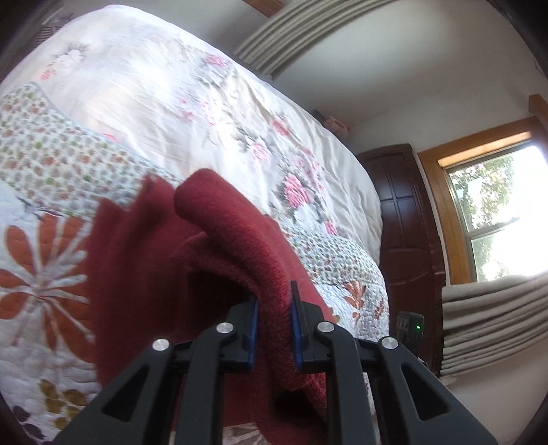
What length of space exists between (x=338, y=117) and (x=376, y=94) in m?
0.440

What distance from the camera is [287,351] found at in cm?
7.9

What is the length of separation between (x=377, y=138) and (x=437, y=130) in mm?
570

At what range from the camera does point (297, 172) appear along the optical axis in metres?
0.787

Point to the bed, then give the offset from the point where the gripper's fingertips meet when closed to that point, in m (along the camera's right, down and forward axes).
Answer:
[171,103], offset (-0.303, -0.421, 0.351)

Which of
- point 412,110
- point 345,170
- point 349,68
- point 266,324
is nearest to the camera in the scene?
point 266,324

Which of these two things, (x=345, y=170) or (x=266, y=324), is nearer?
(x=266, y=324)

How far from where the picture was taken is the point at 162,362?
0.050 meters

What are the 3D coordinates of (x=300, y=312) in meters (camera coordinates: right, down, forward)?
(0.011, 0.032, 0.080)

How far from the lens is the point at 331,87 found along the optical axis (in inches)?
53.61

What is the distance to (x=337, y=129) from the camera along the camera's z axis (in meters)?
1.569

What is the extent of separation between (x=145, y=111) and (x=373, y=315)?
3.039 ft

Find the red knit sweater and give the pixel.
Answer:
[144,260]

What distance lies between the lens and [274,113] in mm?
796

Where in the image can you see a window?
(497, 212)

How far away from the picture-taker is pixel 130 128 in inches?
15.44

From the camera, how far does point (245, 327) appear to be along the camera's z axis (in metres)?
0.072

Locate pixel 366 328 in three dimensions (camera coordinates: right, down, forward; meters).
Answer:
(0.300, 0.306, 0.581)

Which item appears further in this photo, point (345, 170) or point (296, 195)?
point (345, 170)

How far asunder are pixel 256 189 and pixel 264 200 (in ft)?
0.136
